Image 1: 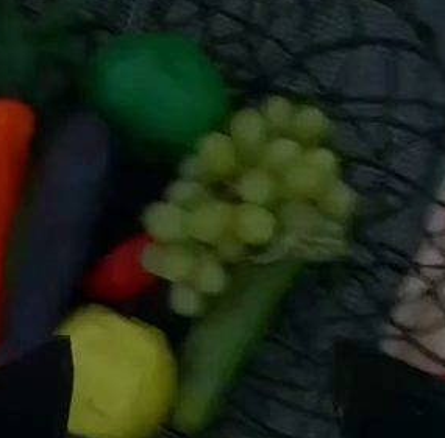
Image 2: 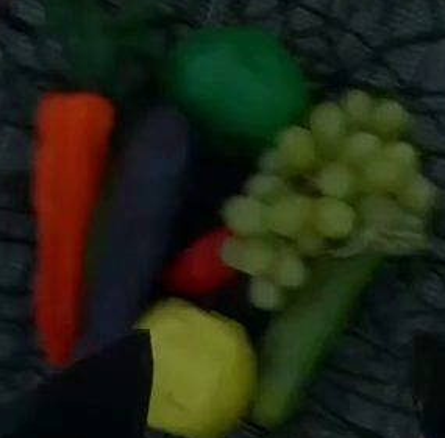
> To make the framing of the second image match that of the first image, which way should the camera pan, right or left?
Right.
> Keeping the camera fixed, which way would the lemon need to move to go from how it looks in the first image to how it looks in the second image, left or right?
Right.
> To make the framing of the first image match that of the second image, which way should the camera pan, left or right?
Left.
